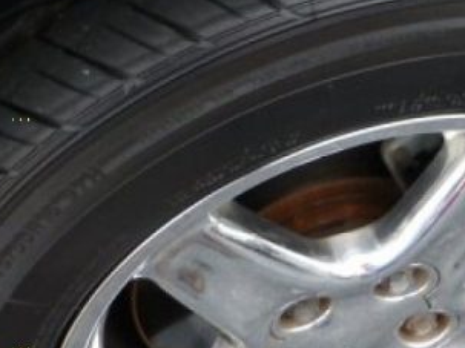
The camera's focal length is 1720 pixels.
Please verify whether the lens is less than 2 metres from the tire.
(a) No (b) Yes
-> b
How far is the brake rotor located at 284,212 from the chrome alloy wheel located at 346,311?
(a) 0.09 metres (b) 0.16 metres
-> a
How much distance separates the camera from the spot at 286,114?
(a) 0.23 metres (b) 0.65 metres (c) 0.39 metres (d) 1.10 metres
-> d
